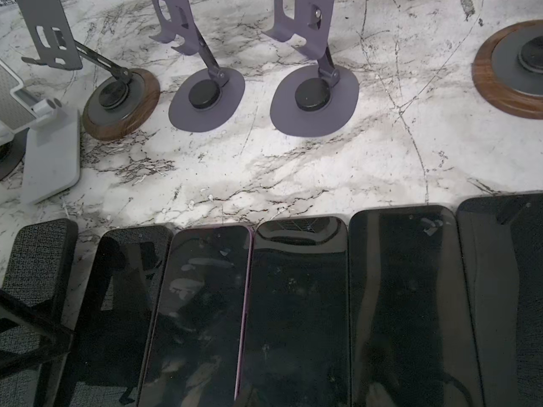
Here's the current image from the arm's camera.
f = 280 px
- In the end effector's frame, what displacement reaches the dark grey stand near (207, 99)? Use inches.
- left by 3.9 inches / up by 3.0 inches / forward by 10.0 inches
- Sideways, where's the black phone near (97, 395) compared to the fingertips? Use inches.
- left by 5.8 inches
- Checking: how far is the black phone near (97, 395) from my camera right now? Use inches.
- 7.9 inches
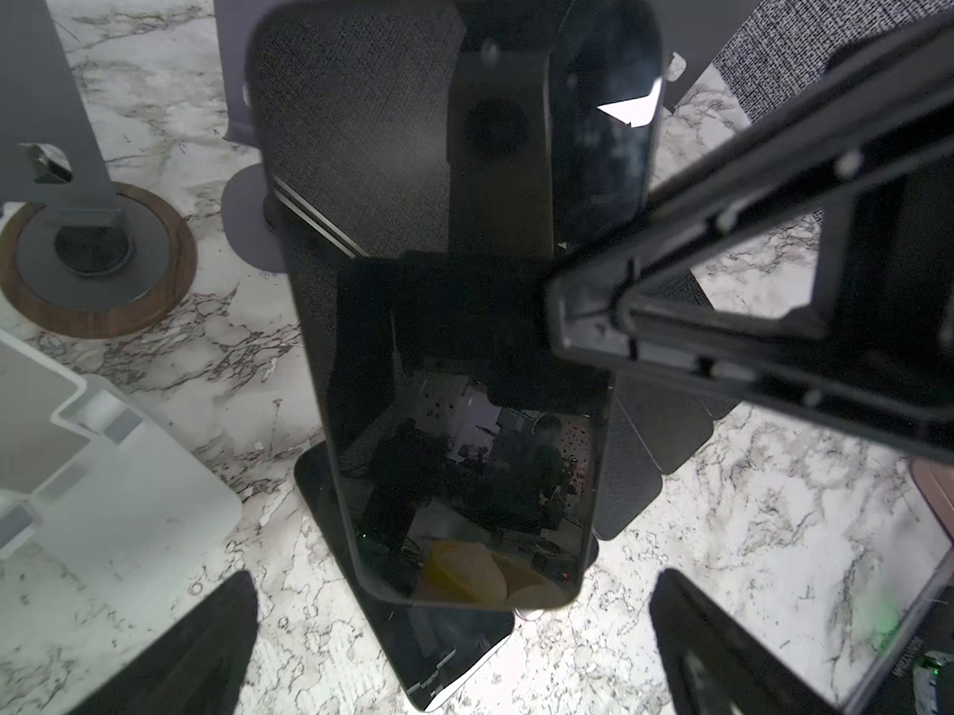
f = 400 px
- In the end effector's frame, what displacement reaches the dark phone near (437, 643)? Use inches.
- left by 0.3 inches / down by 5.5 inches / forward by 2.9 inches
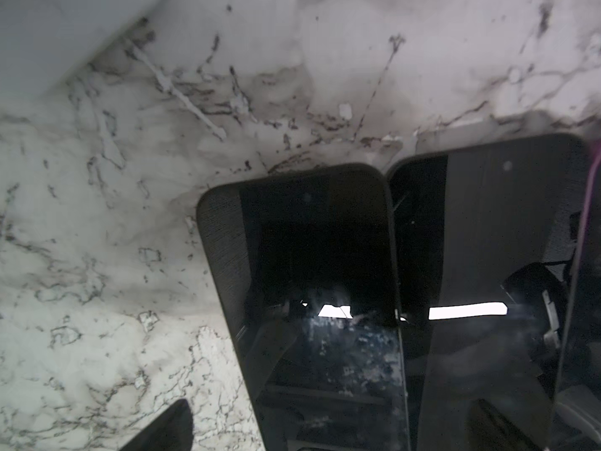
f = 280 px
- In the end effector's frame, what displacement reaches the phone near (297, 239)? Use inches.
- left by 0.4 inches / up by 1.8 inches / forward by 1.3 inches
